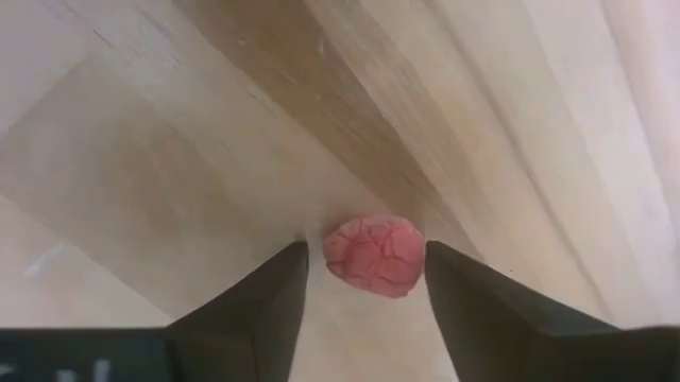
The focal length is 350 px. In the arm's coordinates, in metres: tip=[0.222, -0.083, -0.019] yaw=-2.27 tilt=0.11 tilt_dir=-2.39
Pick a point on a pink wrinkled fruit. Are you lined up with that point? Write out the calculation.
Pink wrinkled fruit: pixel (374, 255)
Going straight down, the gripper lands at: (370, 252)
Error right in the image ≈ -0.002 m
Error up in the image ≈ 0.007 m
Image right, in the arm's axes = (cos(yaw), sin(yaw)) = (cos(-2.27), sin(-2.27)) = (-0.644, -0.765)
Image up, in the arm's axes = (-sin(yaw), cos(yaw)) = (0.765, -0.644)
Move = error right · image right + error up · image up = -0.002 · (-0.644, -0.765) + 0.007 · (0.765, -0.644) = (0.007, -0.003) m
Target = tip + move = (0.222, -0.083) + (0.007, -0.003) = (0.229, -0.086) m
Distance to move = √(0.007² + (-0.003)²) = 0.008 m
Lined up (within 0.02 m)? 0.008 < 0.02, so yes
